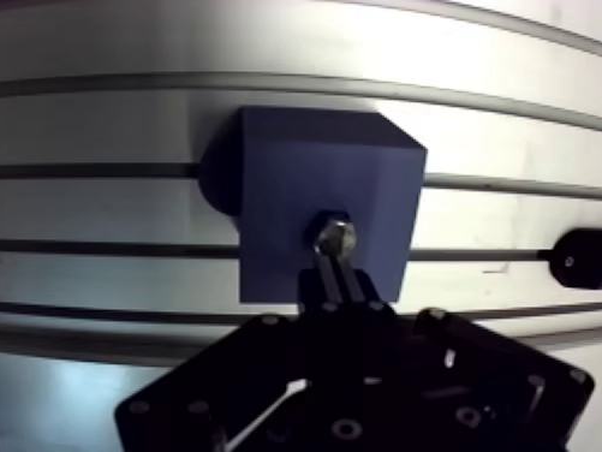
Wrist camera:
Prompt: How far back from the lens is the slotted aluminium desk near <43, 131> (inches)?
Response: I'd estimate 8.8 inches.

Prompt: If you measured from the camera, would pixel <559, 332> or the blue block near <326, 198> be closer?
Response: Going with the blue block near <326, 198>.

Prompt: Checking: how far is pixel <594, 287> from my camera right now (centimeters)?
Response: It's about 28.3 centimeters away.

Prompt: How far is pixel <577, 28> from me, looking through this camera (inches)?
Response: About 9.2 inches.

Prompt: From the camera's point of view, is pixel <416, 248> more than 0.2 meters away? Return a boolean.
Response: True

